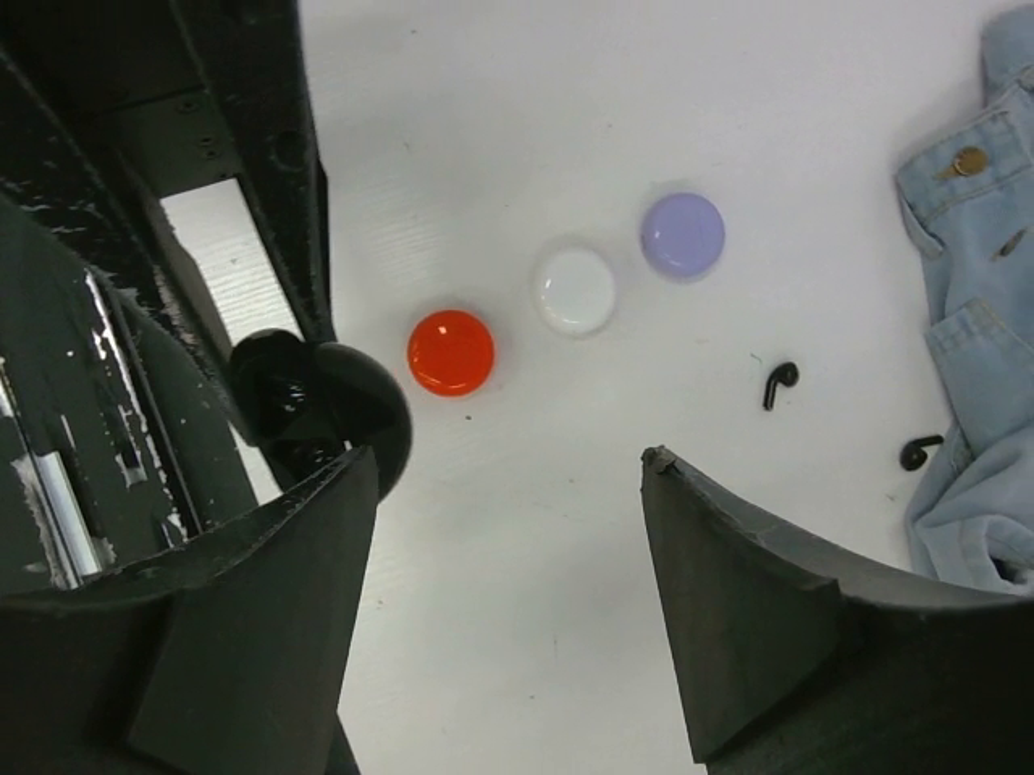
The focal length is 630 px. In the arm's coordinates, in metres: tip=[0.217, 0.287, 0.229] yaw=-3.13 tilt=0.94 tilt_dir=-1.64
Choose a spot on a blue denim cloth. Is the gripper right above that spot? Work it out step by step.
Blue denim cloth: pixel (966, 222)
Spot straight below the gripper: (468, 435)
Error right in the picture ≈ 0.289 m
Error up in the picture ≈ 0.126 m
Picture right, in the arm's axes = (cos(yaw), sin(yaw)) = (cos(-3.13), sin(-3.13)) = (-1.000, -0.012)
Picture up, in the arm's axes = (-sin(yaw), cos(yaw)) = (0.012, -1.000)
Move = error right × picture right + error up × picture up = 0.289 × (-1.000, -0.012) + 0.126 × (0.012, -1.000) = (-0.287, -0.129) m
Goal = tip + move = (0.217, 0.287) + (-0.287, -0.129) = (-0.070, 0.158) m
Length of the move = √((-0.287)² + (-0.129)²) = 0.315 m
Lined up (within 0.02 m)? 0.315 ≥ 0.02, so no
